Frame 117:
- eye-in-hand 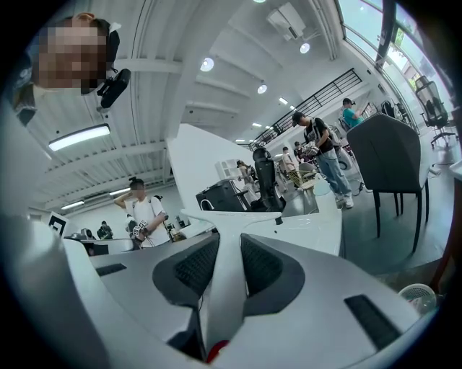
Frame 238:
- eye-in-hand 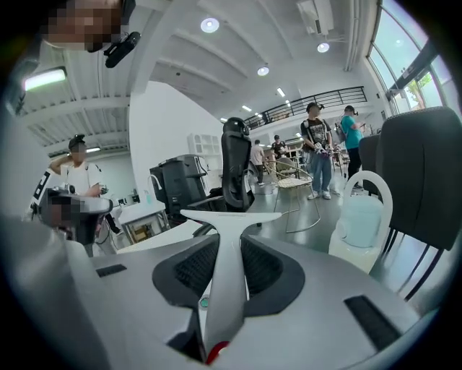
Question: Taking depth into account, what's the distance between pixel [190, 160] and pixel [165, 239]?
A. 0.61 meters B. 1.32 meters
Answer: B. 1.32 meters

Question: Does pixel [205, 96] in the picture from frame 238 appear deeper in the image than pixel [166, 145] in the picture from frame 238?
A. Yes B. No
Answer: A. Yes

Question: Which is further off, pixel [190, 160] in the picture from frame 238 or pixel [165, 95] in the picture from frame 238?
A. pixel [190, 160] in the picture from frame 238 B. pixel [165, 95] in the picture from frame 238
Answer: B. pixel [165, 95] in the picture from frame 238

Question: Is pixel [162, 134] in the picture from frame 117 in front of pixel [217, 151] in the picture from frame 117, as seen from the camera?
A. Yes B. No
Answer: A. Yes

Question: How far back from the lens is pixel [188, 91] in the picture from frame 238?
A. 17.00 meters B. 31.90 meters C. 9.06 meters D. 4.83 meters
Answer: D. 4.83 meters

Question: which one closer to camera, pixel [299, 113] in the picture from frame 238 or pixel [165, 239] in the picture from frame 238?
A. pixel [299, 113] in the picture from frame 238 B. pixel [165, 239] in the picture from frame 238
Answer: B. pixel [165, 239] in the picture from frame 238

